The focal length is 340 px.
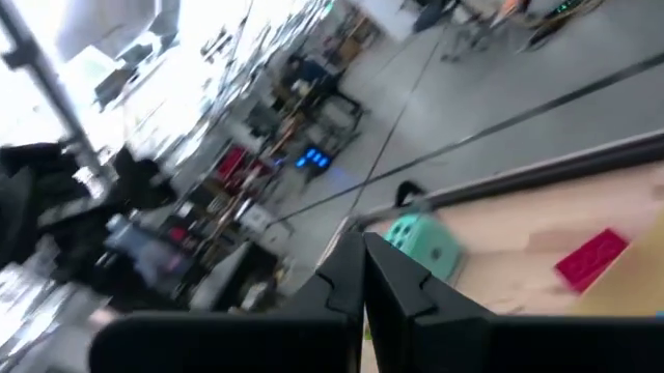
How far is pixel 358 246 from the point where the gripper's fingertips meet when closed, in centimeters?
1.9

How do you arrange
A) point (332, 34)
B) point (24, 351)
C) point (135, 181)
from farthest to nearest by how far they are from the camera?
point (332, 34) → point (24, 351) → point (135, 181)

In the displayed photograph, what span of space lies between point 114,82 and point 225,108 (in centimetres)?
143.5

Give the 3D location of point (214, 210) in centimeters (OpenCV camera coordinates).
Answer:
(-164.5, 32.1, 469.6)

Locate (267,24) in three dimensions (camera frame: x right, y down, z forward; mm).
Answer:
(-899, -2265, 4640)

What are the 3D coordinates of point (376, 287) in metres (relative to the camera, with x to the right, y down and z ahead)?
(0.011, 0.025, 0.084)

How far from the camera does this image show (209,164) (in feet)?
15.192

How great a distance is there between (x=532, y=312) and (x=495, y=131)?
7.042 feet

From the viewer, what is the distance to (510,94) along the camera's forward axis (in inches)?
92.79

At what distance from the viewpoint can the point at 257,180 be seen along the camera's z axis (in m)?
4.869

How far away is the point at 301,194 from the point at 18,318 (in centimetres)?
362.3

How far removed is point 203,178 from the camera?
4.625m

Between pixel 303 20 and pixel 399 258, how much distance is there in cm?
535.1

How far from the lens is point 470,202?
54.3cm

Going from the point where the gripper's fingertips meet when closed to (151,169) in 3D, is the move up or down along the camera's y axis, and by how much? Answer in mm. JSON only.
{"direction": "up", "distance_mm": 37}

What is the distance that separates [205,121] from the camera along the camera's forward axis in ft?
14.886

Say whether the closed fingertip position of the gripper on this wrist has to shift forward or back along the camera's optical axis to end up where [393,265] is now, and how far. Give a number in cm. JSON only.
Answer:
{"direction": "back", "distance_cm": 3.0}

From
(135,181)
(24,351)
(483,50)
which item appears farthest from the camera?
(24,351)

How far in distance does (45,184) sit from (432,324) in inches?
14.70

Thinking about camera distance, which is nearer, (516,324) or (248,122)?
(516,324)

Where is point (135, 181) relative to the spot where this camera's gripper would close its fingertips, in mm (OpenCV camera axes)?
(-184, -24, 186)

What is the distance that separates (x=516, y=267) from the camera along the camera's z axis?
0.398 m

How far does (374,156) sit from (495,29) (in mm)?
1675

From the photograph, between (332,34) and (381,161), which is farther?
(332,34)

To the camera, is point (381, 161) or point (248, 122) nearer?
point (381, 161)

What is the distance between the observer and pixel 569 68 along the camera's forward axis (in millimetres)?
2012

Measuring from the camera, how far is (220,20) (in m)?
4.340
